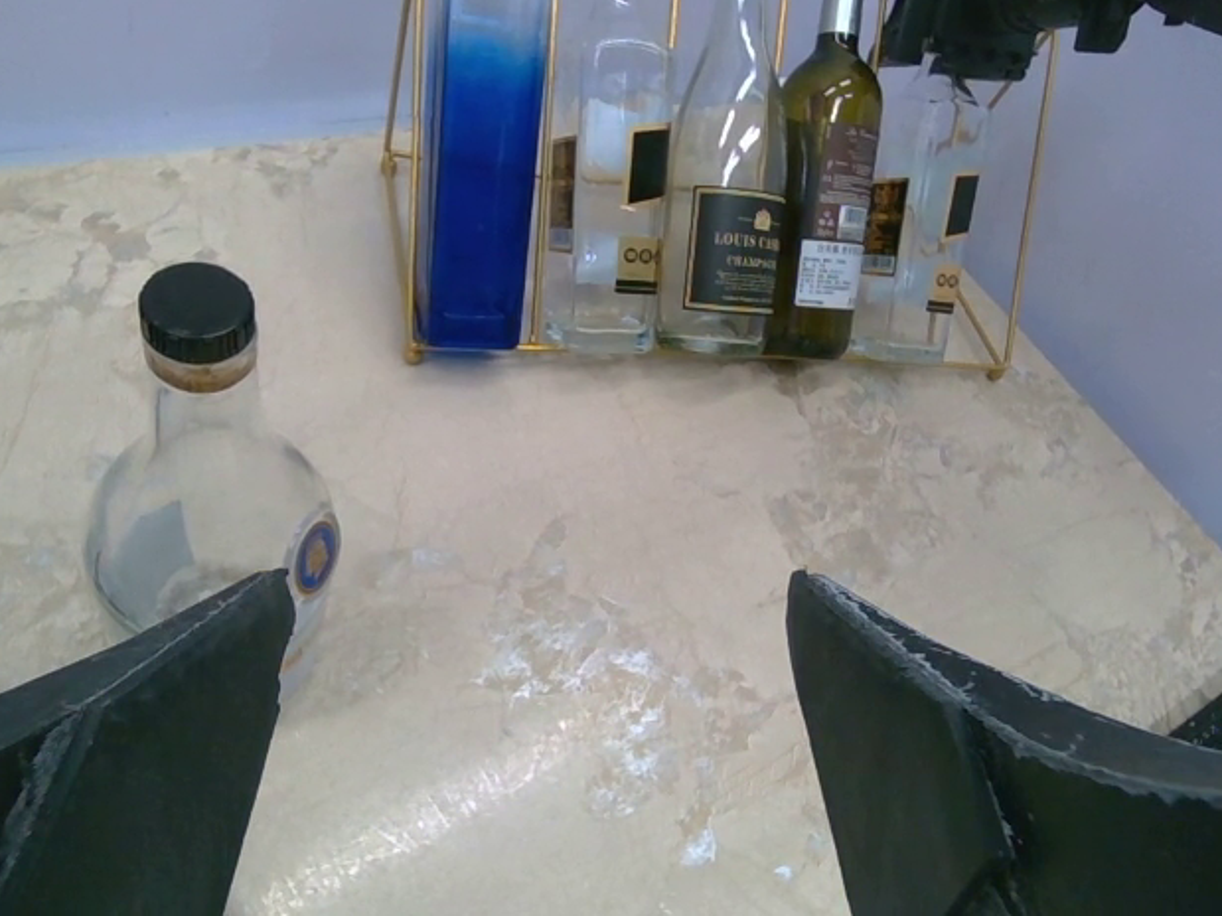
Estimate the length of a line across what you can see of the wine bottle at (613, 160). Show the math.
Actual span ~ 5.8 cm
Edges: (577, 158), (666, 164)
Span in the image = sqrt((666 - 577)**2 + (164 - 158)**2) = 89 px
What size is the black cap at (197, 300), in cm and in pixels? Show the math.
Actual span ~ 2.8 cm
Edges: (197, 263), (197, 364)
Span in the image = 364 - 263 = 101 px
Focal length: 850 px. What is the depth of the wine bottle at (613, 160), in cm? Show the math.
Distance = focal length * actual span / span in the image = 850 * 5.8 / 89 = 55.4 cm
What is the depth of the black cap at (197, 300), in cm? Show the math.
Distance = focal length * actual span / span in the image = 850 * 2.8 / 101 = 23.6 cm
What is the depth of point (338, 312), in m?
0.556
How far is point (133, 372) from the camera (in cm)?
48.7
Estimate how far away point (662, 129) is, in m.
0.531
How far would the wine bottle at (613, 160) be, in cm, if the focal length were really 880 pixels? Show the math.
Distance = focal length * actual span / span in the image = 880 * 5.8 / 89 = 57.3 cm
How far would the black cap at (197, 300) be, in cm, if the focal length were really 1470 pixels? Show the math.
Distance = focal length * actual span / span in the image = 1470 * 2.8 / 101 = 40.8 cm
